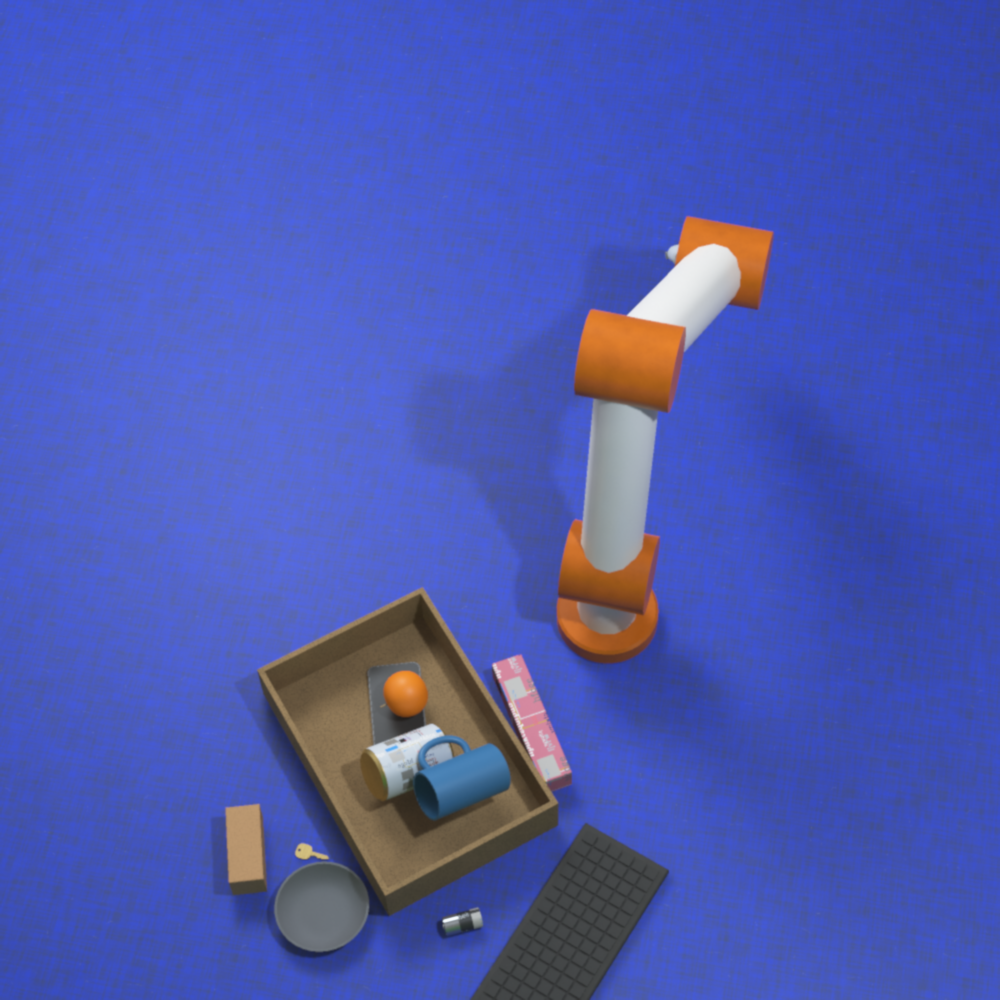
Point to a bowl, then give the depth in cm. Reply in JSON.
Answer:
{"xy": [321, 906], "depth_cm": 290.5}

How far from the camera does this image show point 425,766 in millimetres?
2906

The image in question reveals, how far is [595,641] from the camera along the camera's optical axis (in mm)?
3068

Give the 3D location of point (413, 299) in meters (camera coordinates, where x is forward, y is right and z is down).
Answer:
(3.431, -0.136, -0.315)

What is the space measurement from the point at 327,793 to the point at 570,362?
825 mm

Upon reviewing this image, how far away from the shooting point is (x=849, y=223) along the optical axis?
11.453ft

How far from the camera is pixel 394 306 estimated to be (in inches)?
134.85

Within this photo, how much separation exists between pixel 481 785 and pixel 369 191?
1114mm

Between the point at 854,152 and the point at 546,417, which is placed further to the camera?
the point at 854,152

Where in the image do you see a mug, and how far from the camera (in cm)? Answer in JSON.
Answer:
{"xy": [459, 778], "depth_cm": 287.7}

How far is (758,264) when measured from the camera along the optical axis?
2926 millimetres

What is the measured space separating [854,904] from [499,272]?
1.157 meters

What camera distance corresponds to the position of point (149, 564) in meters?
3.191

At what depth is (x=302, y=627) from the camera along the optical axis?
313.0 cm

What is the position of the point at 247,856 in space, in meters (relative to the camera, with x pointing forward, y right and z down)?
(2.900, -0.335, 0.473)

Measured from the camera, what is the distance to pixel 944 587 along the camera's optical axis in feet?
10.305

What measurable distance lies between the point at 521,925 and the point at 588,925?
0.289 feet

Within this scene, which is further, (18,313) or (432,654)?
(18,313)

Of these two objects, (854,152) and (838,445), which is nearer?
(838,445)
